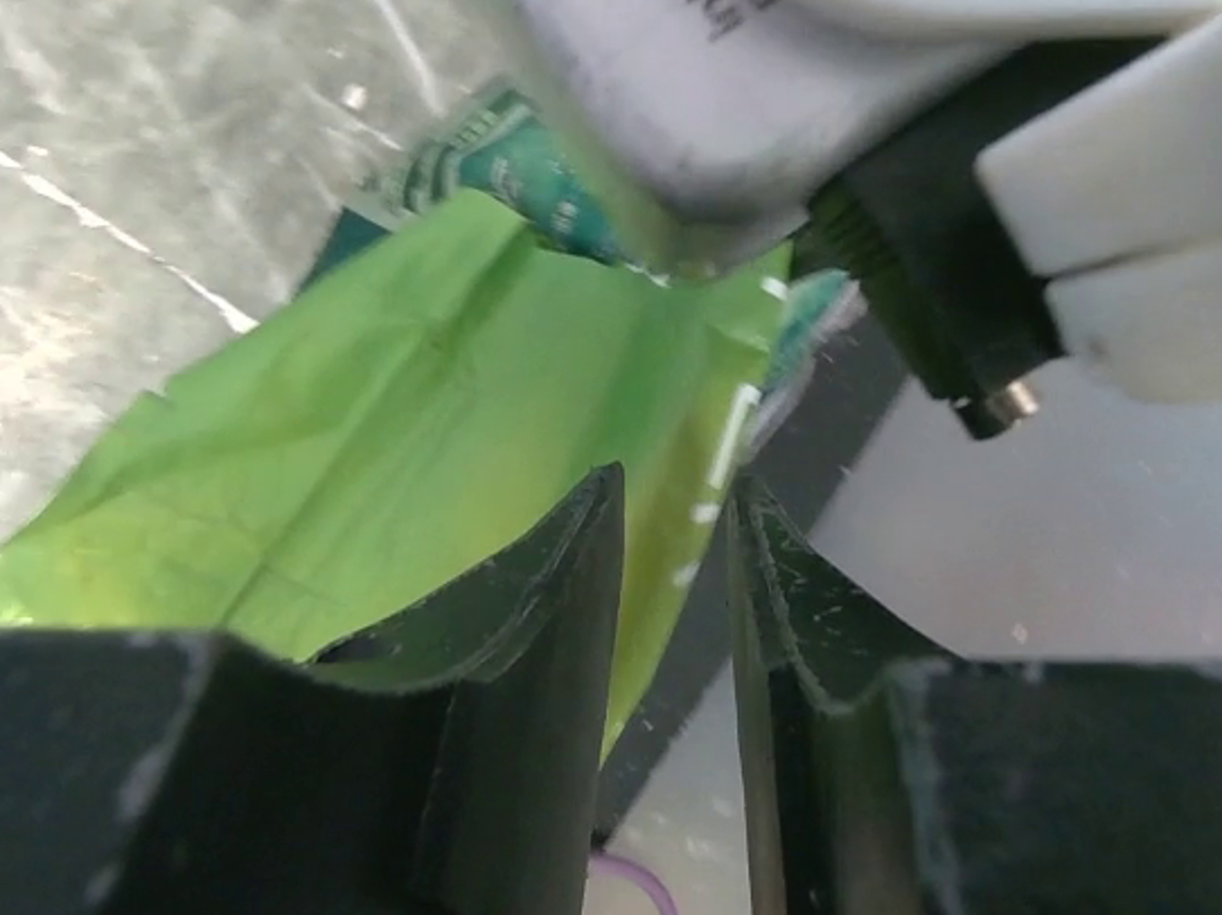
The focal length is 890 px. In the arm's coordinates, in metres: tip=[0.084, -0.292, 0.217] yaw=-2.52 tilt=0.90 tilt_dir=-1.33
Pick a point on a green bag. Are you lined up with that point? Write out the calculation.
Green bag: at (377, 440)
Spot straight below the gripper: (596, 448)
Error right in the image ≈ -0.043 m
Error up in the image ≈ 0.001 m
Image right, in the arm's axes = (cos(yaw), sin(yaw)) = (cos(-2.52), sin(-2.52)) = (-0.813, -0.582)
Image up, in the arm's axes = (-sin(yaw), cos(yaw)) = (0.582, -0.813)
Move = error right · image right + error up · image up = -0.043 · (-0.813, -0.582) + 0.001 · (0.582, -0.813) = (0.036, 0.024) m
Goal = tip + move = (0.084, -0.292) + (0.036, 0.024) = (0.120, -0.268) m
Length of the move = √(0.036² + 0.024²) = 0.043 m
Lined up (within 0.02 m)? 0.043 ≥ 0.02, so no
